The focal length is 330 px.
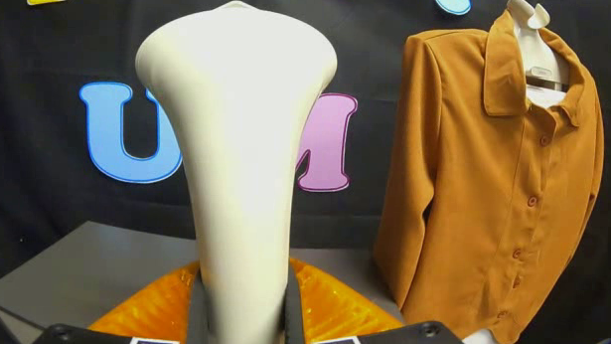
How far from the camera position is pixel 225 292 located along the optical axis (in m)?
0.110

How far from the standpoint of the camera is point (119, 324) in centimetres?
8.1

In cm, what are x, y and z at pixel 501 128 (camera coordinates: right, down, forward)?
(26.0, -5.1, 36.9)

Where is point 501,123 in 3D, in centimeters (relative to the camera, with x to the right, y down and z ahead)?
(26.0, -5.8, 36.8)

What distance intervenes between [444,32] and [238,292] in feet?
1.330

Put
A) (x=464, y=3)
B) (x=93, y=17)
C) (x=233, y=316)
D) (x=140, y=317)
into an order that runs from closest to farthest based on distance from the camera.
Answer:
1. (x=140, y=317)
2. (x=233, y=316)
3. (x=93, y=17)
4. (x=464, y=3)

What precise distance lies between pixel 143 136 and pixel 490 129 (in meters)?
0.779

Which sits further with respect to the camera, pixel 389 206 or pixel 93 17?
pixel 93 17

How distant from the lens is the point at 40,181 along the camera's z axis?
2.429 ft

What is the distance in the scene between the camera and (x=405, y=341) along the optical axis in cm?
7.6

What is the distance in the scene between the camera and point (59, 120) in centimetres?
70.7

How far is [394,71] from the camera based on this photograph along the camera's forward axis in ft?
2.814

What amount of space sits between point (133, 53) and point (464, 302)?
937 mm

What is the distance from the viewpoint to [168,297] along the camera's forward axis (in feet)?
0.341

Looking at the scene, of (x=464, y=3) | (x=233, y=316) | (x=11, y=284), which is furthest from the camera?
(x=464, y=3)

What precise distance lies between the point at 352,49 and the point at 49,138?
0.915m

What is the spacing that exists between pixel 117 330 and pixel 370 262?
0.457m

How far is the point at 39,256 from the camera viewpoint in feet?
1.109

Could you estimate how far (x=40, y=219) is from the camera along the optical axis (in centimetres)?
77.2

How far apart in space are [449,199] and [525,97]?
0.180m

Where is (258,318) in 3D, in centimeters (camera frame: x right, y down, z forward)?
(-1.5, 6.4, 11.1)

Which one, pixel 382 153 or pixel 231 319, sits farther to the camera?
pixel 382 153

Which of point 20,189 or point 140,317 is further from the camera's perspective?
point 20,189
